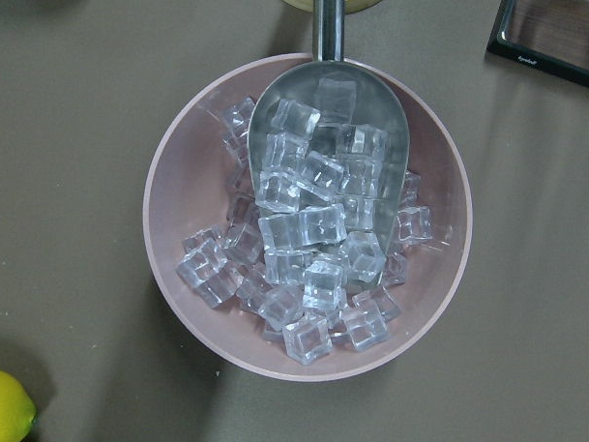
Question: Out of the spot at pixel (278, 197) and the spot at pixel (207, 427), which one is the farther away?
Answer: the spot at pixel (207, 427)

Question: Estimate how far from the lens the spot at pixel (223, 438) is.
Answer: approx. 34.5 cm

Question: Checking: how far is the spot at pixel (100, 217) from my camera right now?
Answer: approx. 35.9 cm

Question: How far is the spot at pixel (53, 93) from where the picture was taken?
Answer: approx. 36.8 cm

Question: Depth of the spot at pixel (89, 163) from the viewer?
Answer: approx. 36.3 cm

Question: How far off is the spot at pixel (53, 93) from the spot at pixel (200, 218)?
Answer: approx. 17.0 cm

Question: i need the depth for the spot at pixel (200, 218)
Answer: approx. 32.8 cm

